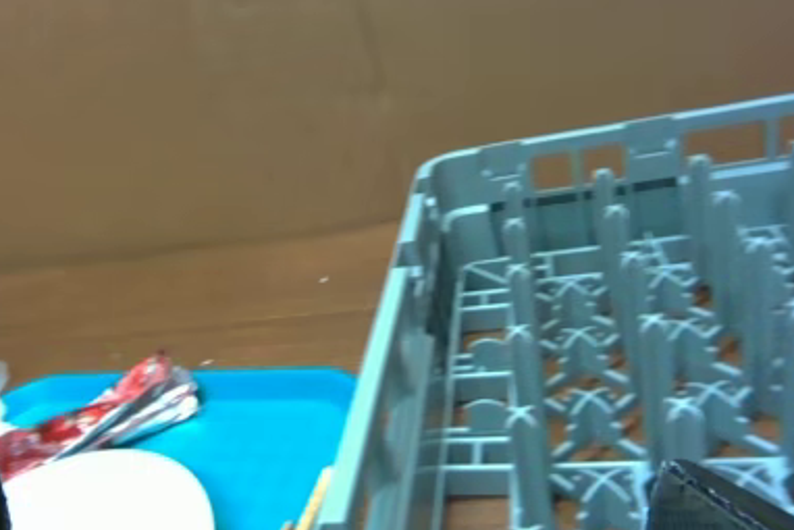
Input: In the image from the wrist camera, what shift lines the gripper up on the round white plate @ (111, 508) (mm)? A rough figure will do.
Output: Jog 117 millimetres to the left and 210 millimetres down.
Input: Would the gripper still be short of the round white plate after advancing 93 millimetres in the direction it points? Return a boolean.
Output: True
